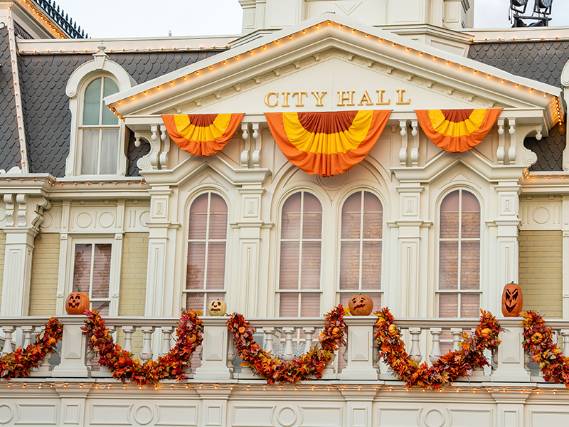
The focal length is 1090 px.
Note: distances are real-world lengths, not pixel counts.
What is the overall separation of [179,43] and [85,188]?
3.87 m

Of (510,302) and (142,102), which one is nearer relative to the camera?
(510,302)

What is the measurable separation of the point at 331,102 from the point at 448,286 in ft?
13.3

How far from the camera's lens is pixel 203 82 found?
20.6m

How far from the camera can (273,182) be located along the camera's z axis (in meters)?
20.7

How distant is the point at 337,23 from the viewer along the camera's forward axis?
20.2 metres

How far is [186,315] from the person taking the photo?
18.1 meters

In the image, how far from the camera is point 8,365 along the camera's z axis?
1830 cm

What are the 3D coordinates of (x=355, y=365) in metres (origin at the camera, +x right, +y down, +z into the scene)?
(1.15, 2.47, 17.70)

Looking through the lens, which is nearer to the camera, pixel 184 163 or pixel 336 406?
pixel 336 406

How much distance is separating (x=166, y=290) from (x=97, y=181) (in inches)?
114

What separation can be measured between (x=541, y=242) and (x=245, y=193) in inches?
223

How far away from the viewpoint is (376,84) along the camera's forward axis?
67.0 feet

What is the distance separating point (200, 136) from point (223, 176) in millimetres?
903

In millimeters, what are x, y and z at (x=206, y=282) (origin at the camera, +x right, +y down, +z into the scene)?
(-1480, 1318, 20683)

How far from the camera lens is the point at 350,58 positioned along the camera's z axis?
20523 millimetres

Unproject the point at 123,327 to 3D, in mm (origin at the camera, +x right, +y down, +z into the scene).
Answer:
(-2733, 1925, 18473)

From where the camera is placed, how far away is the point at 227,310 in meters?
20.3

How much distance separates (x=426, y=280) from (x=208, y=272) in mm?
4156

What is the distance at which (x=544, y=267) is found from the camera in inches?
804
